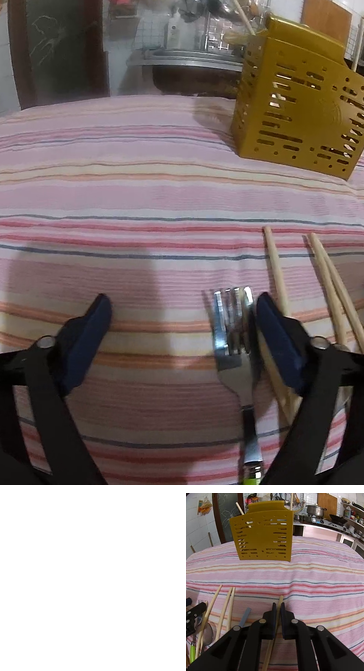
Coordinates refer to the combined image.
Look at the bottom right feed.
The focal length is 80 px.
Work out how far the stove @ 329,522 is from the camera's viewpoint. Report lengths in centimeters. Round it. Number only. 70
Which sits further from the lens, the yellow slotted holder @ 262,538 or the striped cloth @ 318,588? yellow slotted holder
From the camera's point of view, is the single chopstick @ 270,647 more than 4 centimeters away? yes
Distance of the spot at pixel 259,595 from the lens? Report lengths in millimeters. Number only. 141
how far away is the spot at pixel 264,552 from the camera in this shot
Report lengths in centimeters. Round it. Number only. 21
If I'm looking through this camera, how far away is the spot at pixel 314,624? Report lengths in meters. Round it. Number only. 0.10
